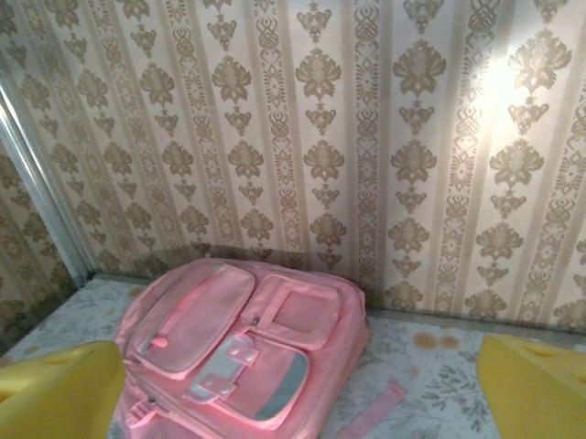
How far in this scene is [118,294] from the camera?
0.81 m

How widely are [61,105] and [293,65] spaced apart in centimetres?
48.1

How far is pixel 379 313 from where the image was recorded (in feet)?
2.28

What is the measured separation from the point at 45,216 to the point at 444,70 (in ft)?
2.84

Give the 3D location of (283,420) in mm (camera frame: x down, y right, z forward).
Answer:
(252, -15, 445)

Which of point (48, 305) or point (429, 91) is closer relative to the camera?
point (429, 91)

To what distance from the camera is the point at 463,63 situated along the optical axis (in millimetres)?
468

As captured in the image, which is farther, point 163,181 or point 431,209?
point 163,181

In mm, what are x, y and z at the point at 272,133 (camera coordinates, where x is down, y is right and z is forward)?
(-142, -39, 596)

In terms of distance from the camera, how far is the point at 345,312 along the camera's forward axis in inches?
21.90

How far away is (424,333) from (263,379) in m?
0.30

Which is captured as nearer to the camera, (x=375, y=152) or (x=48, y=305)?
(x=375, y=152)

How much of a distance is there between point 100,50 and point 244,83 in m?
0.27

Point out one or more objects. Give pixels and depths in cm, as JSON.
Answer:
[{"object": "loose pink strap", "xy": [371, 412], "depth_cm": 51.5}]

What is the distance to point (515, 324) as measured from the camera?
642mm

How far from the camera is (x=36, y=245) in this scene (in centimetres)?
80.3

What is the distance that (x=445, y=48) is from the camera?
1.527 ft

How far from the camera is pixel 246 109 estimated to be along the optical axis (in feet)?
1.92
